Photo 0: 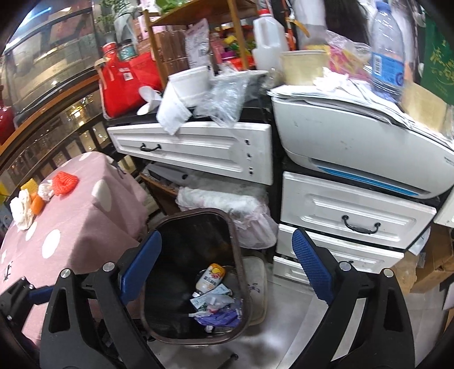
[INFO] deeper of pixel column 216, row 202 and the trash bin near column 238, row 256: Pixel column 216, row 202.
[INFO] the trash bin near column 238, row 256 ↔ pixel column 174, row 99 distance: 38cm.
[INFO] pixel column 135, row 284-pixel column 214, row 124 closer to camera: Pixel column 135, row 284.
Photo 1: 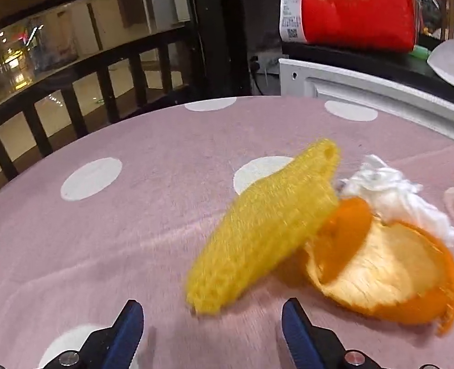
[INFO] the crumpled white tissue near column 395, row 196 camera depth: 14cm.
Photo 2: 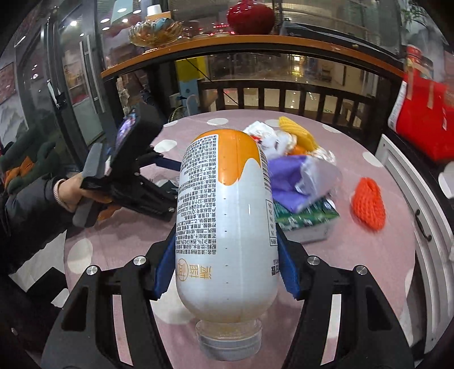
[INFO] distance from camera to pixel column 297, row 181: 19cm.
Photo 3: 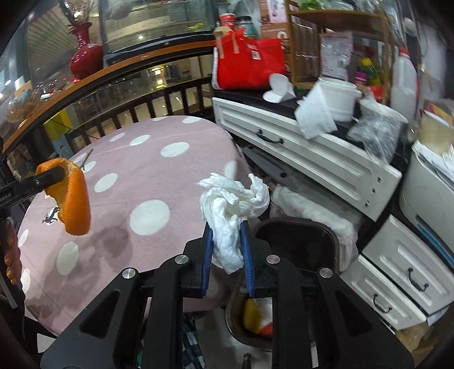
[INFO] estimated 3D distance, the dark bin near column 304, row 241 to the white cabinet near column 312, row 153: 23cm.
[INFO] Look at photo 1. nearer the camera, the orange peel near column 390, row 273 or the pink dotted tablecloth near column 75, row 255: The orange peel.
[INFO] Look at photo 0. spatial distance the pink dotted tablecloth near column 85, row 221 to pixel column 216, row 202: 37cm.
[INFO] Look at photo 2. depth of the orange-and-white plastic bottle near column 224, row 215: 8cm.
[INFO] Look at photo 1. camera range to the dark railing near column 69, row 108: 81cm.
